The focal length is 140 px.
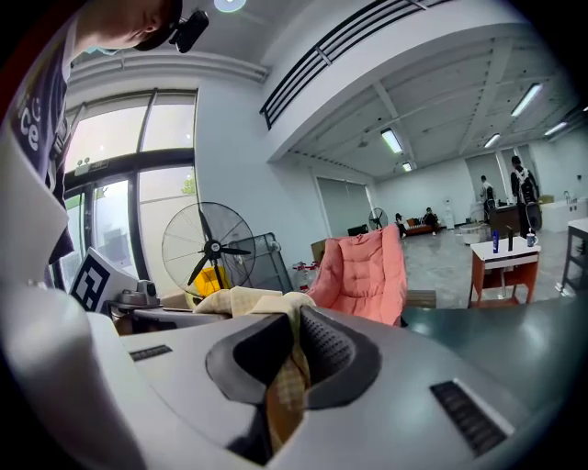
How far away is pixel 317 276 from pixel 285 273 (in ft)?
3.252

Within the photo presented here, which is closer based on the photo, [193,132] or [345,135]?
[193,132]

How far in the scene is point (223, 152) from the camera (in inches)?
75.14

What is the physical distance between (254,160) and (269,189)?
609 mm

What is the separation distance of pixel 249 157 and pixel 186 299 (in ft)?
7.762

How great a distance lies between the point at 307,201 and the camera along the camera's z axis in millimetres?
2920

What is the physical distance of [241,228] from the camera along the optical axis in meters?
1.338

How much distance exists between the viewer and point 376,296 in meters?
0.890

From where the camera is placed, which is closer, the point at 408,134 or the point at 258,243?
the point at 258,243

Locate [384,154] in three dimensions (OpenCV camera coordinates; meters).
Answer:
(2.677, -2.444, 3.406)

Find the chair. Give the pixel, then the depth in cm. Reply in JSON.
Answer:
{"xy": [367, 274], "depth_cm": 103.4}

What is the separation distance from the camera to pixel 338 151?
3.058 m

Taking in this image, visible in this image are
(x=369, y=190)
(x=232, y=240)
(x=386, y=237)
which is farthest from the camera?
(x=369, y=190)

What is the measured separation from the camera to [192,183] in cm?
192.3

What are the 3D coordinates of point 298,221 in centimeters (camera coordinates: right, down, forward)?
(5.6, -27.6, 267.8)

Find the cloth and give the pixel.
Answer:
(275, 308)

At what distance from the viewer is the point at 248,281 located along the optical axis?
5.622ft

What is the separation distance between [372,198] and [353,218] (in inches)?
77.32

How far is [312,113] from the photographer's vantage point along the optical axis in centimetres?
144.2
